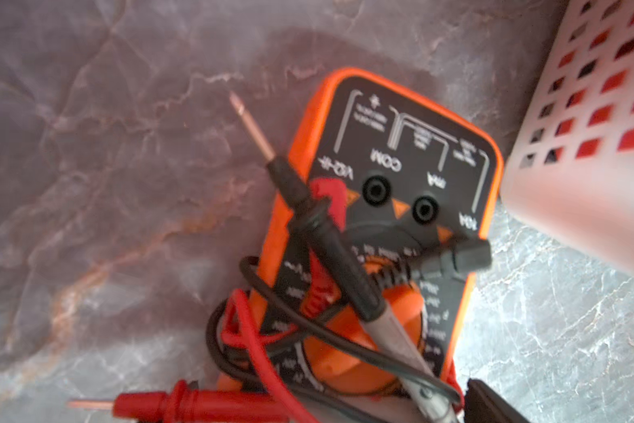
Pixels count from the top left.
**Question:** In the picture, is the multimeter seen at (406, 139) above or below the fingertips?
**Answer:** above

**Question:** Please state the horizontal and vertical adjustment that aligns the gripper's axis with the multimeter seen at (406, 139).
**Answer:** right 1.0 inches, up 3.0 inches

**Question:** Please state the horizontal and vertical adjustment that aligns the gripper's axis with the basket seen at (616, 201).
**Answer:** right 3.3 inches, up 2.4 inches

